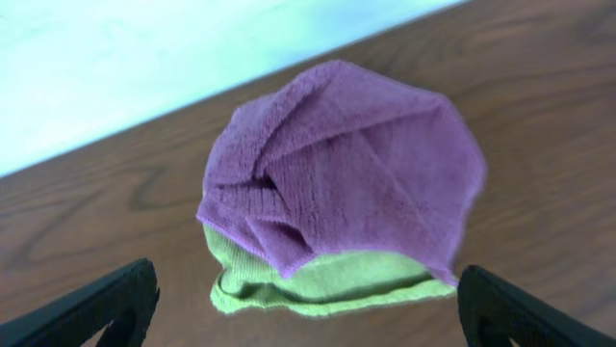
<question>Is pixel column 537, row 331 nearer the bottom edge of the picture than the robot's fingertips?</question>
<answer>Yes</answer>
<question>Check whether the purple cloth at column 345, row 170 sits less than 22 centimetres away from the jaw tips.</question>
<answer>Yes</answer>
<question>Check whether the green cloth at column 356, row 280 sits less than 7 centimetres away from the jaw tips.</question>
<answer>No</answer>
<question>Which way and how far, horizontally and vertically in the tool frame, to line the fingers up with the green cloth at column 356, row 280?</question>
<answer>3.6 centimetres right, then 9.0 centimetres down</answer>
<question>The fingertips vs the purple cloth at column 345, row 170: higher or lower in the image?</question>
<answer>Lower</answer>
